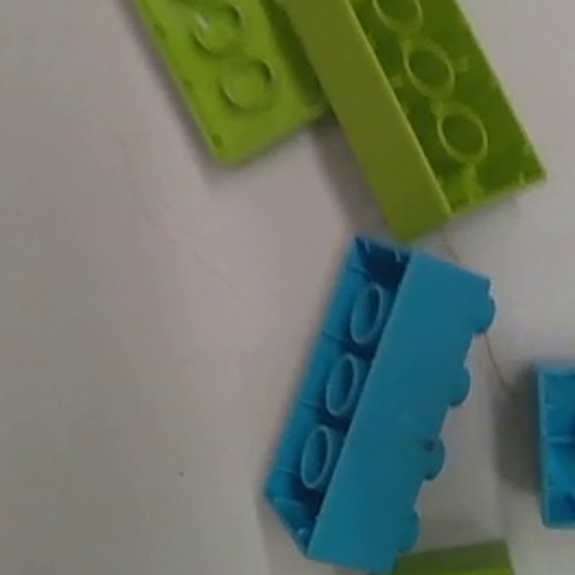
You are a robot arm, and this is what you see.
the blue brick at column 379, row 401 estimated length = 6.3 cm
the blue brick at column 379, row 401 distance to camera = 16.8 cm
